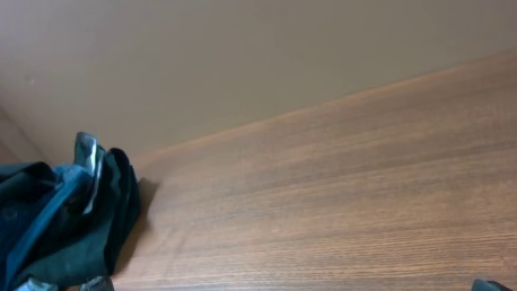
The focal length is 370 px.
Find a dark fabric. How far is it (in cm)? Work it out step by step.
Location: (80, 244)
Edge pixels: (63, 213), (118, 254)
Span in the image = √((118 − 63)² + (254 − 213)²) = 69 px
Real span ≈ 9.4 cm
Depth = focal length × real span / span in the image = 370 × 9.4 / 69 = 50.4 cm
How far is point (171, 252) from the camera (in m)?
0.468
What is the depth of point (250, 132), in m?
0.682
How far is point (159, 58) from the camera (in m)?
0.679
